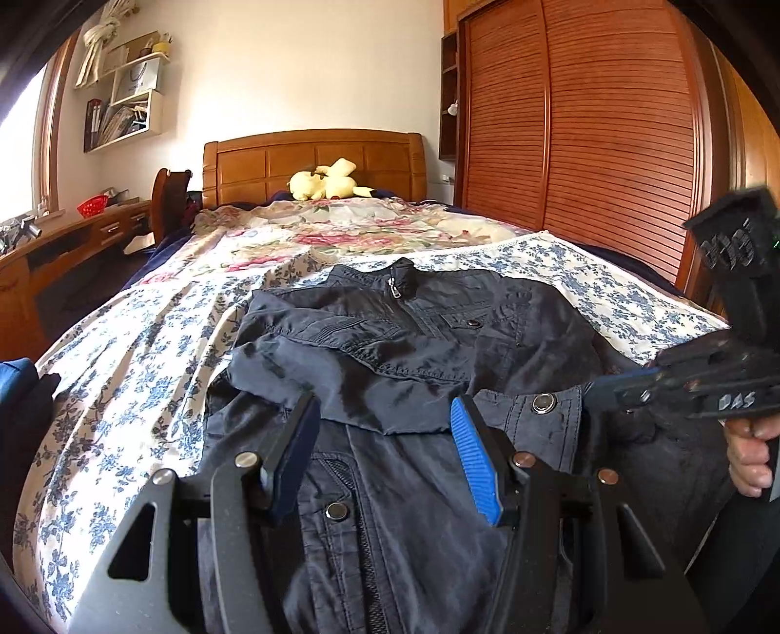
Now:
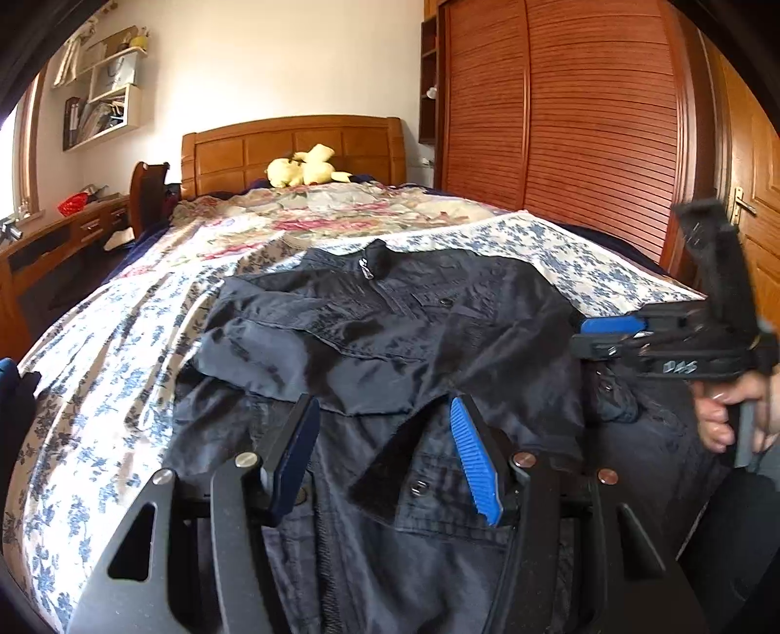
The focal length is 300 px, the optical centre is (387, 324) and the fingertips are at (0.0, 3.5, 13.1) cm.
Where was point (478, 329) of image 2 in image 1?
[508, 350]
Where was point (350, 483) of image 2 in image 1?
[393, 501]
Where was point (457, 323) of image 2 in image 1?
[489, 345]
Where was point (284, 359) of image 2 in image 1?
[319, 377]
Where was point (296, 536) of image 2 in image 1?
[340, 551]
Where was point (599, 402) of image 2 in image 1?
[619, 423]
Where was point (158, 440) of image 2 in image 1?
[187, 452]
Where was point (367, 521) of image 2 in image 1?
[411, 536]
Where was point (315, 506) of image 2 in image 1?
[358, 522]
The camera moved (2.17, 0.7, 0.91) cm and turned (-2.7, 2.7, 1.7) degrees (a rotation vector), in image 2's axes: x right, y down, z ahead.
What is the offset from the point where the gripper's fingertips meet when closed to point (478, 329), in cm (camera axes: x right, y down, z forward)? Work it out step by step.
Match in image 1: (508, 350)
Lens distortion: too large to triangulate
Estimated depth ≈ 29.5 cm
Right of the camera ≈ 9.2 cm
Down from the camera ≈ 0.6 cm
From the fingertips = (right, down, depth) - fingertips = (9.2, 0.6, 29.5) - (0.0, 3.5, 13.1) = (9.2, -2.9, 16.4) cm
Is that point where the fingertips would close? no
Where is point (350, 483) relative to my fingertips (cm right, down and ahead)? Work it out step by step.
Match in image 1: (393, 501)
Lens distortion: too large to triangulate
Estimated depth ≈ 17.4 cm
Right of the camera ≈ -2.4 cm
Down from the camera ≈ 10.3 cm
From the fingertips = (right, down, depth) - fingertips = (-2.4, 10.3, 17.4) - (0.0, 3.5, 13.1) = (-2.4, 6.8, 4.3) cm
Is that point where the fingertips would close? no
